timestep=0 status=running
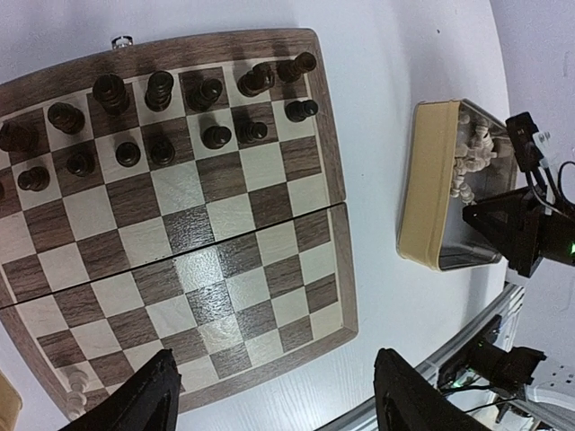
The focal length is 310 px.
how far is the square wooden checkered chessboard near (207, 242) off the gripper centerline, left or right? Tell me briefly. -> Approximately 5.0 cm left.
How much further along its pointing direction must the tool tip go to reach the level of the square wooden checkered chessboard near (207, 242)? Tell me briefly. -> Approximately 11.5 cm.
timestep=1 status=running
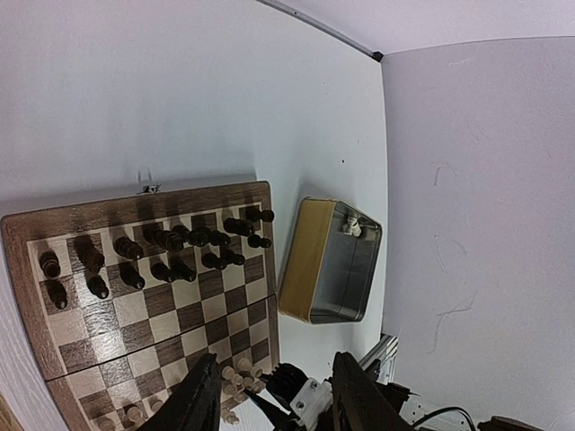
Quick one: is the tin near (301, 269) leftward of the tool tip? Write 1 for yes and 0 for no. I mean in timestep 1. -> 0
